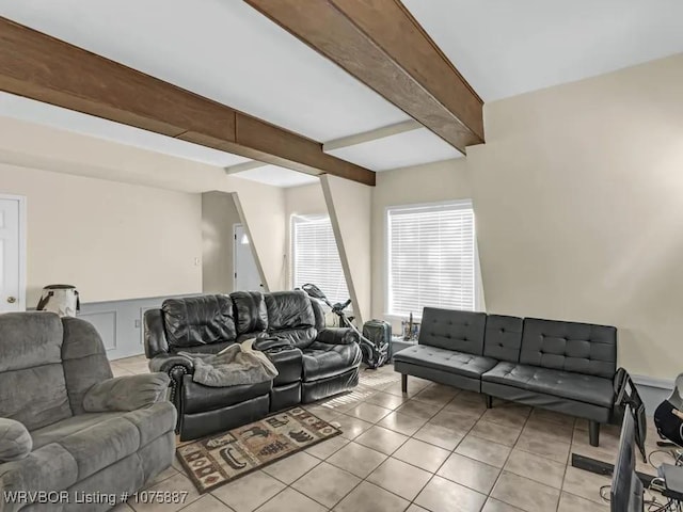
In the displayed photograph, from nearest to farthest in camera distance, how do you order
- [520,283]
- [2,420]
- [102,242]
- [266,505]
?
[2,420]
[266,505]
[520,283]
[102,242]

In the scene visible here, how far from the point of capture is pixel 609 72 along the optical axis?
2568 mm

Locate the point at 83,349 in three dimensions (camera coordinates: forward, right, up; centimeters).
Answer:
(260, -188, -68)

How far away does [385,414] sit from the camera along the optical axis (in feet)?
11.3

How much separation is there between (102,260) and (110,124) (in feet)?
7.71

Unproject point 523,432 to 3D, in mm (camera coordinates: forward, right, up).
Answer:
(3076, 1568, -1522)

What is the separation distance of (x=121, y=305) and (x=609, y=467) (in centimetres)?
592

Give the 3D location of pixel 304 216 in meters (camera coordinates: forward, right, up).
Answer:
(6.32, -0.65, 0.71)

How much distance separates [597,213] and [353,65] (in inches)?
94.1

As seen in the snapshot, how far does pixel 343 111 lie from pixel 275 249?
354cm

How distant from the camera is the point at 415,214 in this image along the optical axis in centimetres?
507

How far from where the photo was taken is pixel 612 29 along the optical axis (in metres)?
2.12

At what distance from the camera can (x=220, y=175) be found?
5.21 metres

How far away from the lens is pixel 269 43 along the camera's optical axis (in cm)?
223

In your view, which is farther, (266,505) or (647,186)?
(647,186)

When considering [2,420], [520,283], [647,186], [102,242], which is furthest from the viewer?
[102,242]

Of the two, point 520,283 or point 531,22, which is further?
point 520,283

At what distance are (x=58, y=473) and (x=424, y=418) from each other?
108 inches

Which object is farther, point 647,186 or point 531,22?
point 647,186

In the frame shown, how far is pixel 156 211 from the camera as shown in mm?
5633

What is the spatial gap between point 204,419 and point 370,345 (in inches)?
94.4

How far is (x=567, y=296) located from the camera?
3486mm

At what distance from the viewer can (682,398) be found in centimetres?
247
